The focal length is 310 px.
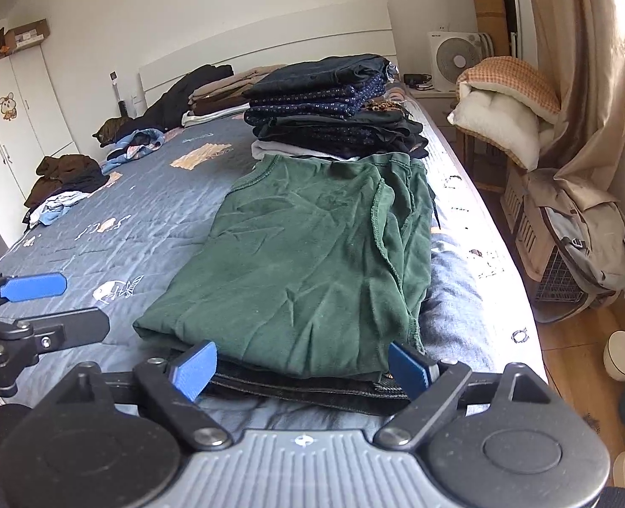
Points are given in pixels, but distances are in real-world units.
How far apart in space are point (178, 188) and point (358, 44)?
139.9 cm

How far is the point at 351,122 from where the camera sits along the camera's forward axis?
1.797 ft

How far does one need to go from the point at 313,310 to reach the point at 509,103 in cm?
105.9

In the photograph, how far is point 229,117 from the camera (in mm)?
1445

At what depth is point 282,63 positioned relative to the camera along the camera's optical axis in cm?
166.5

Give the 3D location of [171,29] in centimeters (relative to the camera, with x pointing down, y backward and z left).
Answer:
(-159.8, -161.4, 96.3)

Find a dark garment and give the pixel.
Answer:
(306, 387)

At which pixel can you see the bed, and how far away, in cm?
[137,222], 69.9 cm

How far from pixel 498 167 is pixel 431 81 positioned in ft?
2.343

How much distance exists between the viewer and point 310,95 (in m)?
0.556

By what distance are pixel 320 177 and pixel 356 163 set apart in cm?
5.5

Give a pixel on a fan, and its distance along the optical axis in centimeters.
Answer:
[454, 59], 131.3 centimeters

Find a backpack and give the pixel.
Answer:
[589, 239]

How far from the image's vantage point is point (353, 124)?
21.88 inches

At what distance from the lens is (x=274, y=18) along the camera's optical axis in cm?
147.6

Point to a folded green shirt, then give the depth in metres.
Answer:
[306,256], 0.313 metres

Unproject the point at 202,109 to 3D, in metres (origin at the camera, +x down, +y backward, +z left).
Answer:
(-0.796, -1.510, 0.594)

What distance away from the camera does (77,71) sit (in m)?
1.866

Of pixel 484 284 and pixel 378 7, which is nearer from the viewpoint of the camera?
pixel 484 284

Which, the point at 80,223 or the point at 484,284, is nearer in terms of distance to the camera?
the point at 484,284

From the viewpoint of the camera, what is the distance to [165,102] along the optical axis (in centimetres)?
155.6

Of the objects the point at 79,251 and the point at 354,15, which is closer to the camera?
the point at 79,251
